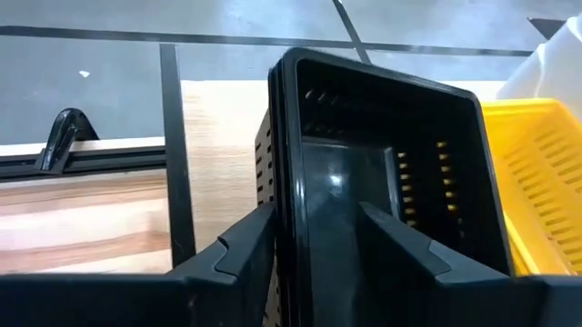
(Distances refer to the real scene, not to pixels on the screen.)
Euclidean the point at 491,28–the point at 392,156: 305 cm
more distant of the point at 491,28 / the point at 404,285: the point at 491,28
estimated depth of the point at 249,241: 7 cm
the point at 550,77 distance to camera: 29 cm
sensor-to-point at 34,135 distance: 111 cm
